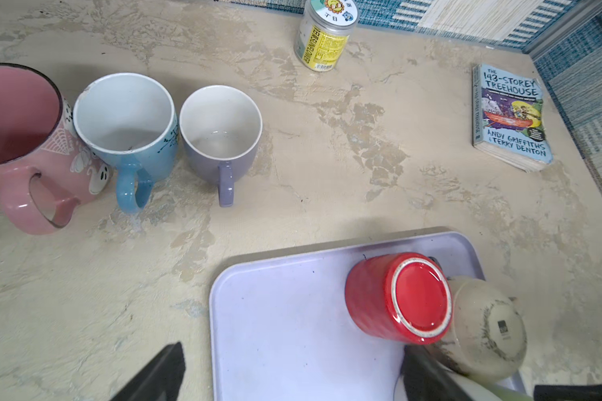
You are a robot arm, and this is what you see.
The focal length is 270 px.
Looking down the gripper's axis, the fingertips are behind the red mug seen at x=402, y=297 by 126mm.
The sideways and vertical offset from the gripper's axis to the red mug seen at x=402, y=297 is 111mm right and 128mm down.
